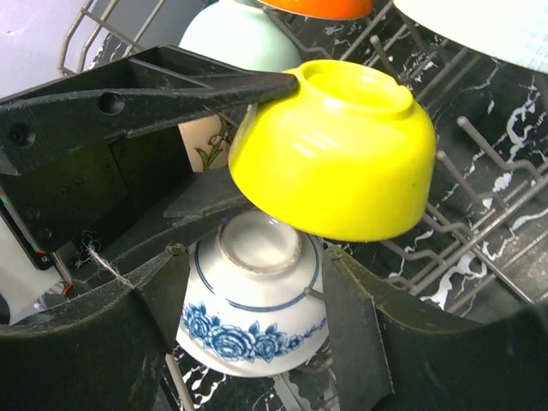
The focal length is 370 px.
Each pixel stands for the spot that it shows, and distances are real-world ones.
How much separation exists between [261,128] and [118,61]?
0.072 metres

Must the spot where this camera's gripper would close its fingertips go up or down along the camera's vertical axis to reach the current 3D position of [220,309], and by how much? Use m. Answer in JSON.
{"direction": "down", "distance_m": 0.038}

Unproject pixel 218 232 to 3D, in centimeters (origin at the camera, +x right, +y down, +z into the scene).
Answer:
(-3.2, 1.6, 21.5)

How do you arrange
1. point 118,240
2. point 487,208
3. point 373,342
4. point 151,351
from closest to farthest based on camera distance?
point 373,342 → point 151,351 → point 118,240 → point 487,208

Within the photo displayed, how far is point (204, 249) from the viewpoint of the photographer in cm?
21.8

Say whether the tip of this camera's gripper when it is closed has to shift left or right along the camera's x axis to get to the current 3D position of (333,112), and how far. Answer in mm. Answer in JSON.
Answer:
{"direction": "right", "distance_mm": 34}

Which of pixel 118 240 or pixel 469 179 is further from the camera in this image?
pixel 469 179

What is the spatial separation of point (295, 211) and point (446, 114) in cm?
20.6

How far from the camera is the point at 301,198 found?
0.164m

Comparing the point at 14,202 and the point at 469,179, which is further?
the point at 469,179

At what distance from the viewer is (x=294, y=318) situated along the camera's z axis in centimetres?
20.7

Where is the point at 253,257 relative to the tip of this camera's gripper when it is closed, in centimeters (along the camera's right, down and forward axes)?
(-0.3, 1.0, 6.2)

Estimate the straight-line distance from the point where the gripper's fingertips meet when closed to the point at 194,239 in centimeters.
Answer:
4.8

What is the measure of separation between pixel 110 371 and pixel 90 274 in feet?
0.334

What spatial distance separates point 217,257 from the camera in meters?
0.211

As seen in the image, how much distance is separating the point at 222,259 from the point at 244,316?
33 mm

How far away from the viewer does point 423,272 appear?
28.9cm

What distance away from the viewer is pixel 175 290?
0.408ft

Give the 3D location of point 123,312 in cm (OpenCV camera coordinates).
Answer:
(-3.4, 2.4, 8.3)

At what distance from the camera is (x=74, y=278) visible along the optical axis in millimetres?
164

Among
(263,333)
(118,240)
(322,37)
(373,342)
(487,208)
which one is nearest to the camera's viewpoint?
(373,342)

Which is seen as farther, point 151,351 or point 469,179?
point 469,179

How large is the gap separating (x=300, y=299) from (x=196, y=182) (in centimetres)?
8.9

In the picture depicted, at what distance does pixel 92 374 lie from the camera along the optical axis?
67mm

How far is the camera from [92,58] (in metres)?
0.688

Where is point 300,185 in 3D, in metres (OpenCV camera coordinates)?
(0.012, -0.009, 0.163)
